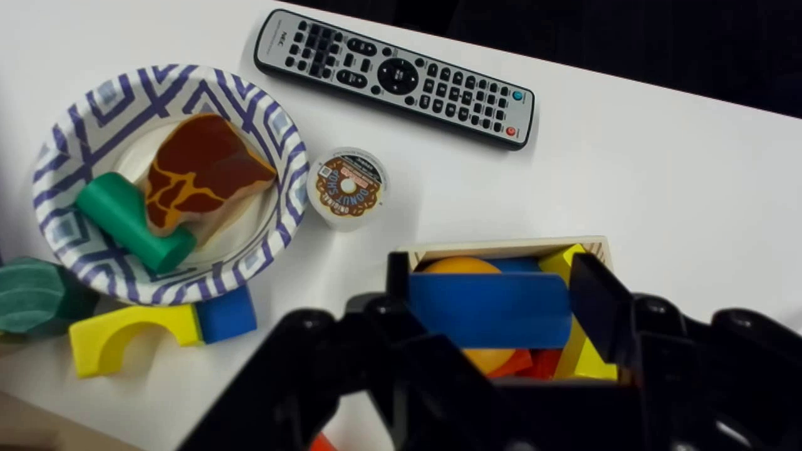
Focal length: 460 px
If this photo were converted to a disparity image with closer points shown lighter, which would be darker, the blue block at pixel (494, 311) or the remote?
the remote
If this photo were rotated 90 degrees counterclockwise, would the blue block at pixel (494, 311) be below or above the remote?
above
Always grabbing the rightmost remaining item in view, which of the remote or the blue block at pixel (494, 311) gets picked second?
the remote
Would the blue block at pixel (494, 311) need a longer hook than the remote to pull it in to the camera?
no
